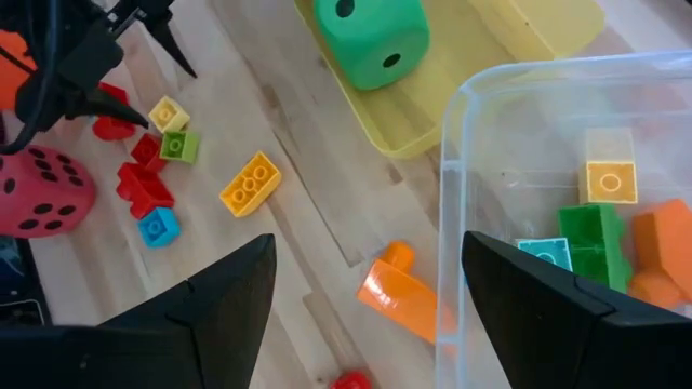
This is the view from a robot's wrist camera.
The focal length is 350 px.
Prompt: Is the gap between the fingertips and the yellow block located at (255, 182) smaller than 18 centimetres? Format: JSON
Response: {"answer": false}

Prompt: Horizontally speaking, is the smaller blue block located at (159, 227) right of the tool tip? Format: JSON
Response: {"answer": false}

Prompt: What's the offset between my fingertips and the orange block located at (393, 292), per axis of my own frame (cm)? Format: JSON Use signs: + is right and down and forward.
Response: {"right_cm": 3.0, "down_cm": 12.2, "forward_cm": 14.7}

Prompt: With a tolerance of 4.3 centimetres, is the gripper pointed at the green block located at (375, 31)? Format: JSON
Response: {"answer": false}

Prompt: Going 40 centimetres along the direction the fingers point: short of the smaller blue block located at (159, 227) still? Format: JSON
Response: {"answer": false}

